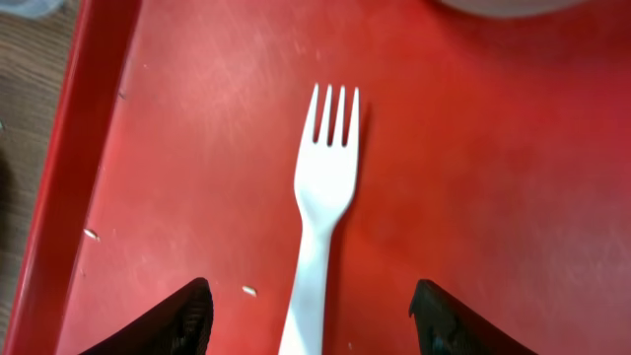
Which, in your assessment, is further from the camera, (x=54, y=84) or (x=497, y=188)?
(x=54, y=84)

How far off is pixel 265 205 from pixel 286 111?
43 millimetres

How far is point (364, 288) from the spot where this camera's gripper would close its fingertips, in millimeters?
56

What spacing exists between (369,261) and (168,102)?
0.386ft

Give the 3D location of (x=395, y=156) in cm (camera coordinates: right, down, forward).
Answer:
(3.6, -0.9, 13.7)

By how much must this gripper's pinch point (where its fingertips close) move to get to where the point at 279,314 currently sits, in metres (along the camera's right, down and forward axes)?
(-0.015, 0.030, 0.055)

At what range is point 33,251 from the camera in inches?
5.76

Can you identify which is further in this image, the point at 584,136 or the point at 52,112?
the point at 52,112

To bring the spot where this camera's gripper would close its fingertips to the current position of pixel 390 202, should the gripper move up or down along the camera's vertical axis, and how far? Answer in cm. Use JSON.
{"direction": "up", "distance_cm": 2.4}

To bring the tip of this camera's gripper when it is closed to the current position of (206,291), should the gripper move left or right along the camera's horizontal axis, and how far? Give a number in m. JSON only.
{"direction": "left", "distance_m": 0.030}

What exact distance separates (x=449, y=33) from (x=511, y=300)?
0.116m

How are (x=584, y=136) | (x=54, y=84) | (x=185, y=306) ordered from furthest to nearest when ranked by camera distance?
(x=54, y=84) > (x=584, y=136) > (x=185, y=306)

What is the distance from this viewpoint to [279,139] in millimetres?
143

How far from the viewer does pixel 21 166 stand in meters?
0.162

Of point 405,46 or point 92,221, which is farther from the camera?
point 92,221

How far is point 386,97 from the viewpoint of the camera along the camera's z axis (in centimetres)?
13.6

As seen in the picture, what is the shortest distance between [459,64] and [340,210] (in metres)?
0.078

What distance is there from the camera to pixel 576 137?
0.421 ft

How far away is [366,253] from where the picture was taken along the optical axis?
0.142 metres

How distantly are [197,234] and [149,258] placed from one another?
2.9 centimetres

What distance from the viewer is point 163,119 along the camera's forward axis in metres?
0.149

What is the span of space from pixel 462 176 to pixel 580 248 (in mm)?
57

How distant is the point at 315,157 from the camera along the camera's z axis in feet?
0.458

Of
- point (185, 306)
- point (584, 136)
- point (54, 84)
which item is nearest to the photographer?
point (185, 306)

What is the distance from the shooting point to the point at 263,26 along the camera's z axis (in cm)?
14.0

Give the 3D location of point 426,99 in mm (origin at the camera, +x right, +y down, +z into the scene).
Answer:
(48, -33, 134)

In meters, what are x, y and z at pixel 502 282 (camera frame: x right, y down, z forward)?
(0.081, 0.045, 0.136)
